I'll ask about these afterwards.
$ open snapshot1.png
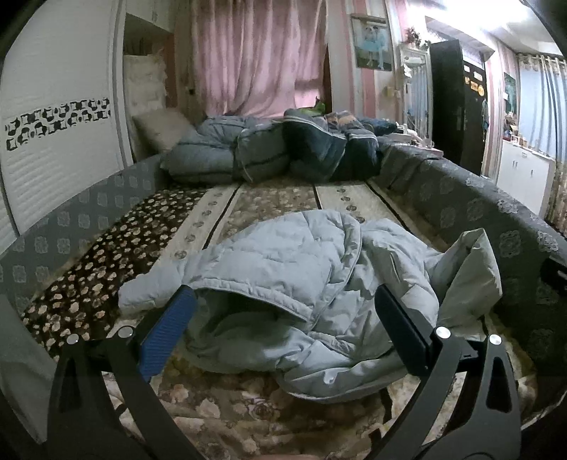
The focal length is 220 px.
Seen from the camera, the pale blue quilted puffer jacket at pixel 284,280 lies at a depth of 27.8 centimeters.
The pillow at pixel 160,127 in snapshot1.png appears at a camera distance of 152.8 centimeters.
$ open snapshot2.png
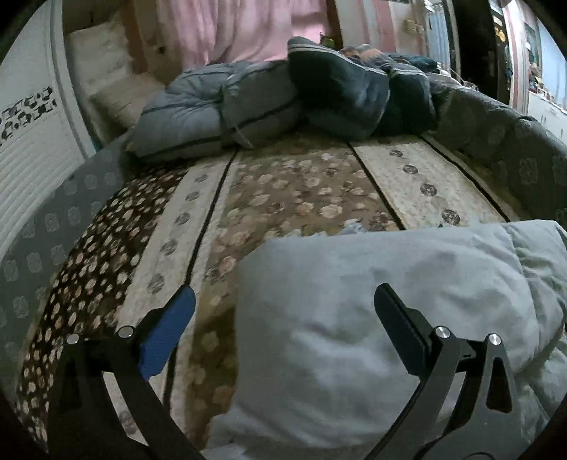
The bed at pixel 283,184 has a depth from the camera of 55.5 centimeters.
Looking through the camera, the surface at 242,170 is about 67.4 centimeters away.
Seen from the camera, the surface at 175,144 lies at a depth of 77.9 centimeters.
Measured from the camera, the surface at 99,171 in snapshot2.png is 71.9 centimeters away.
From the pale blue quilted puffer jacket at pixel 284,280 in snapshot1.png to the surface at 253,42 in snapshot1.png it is 233.2 centimeters.
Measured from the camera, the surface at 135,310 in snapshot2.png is 34.8 centimeters away.
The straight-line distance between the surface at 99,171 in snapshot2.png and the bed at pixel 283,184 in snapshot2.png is 87.9 centimeters.
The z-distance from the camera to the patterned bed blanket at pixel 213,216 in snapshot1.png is 96.1 centimeters.
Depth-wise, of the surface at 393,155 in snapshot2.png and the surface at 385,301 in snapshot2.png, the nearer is the surface at 385,301 in snapshot2.png.
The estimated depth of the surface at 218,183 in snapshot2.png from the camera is 64.2 centimeters.
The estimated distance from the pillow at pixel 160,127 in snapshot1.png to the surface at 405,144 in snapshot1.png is 188.5 centimeters.
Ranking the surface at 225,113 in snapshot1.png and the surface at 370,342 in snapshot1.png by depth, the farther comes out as the surface at 225,113 in snapshot1.png.
